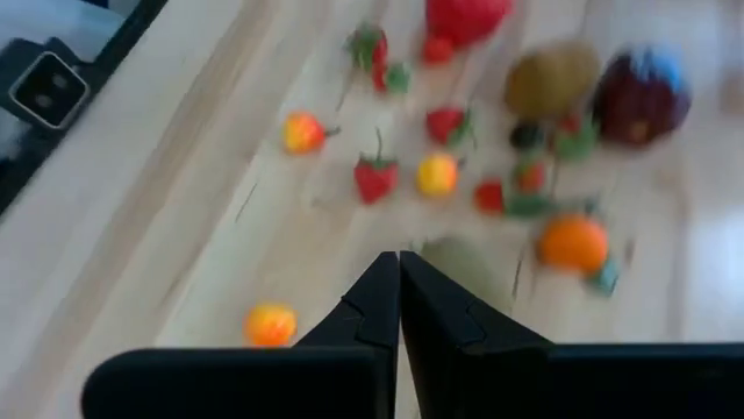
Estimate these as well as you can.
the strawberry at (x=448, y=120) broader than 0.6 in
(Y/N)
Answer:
Y
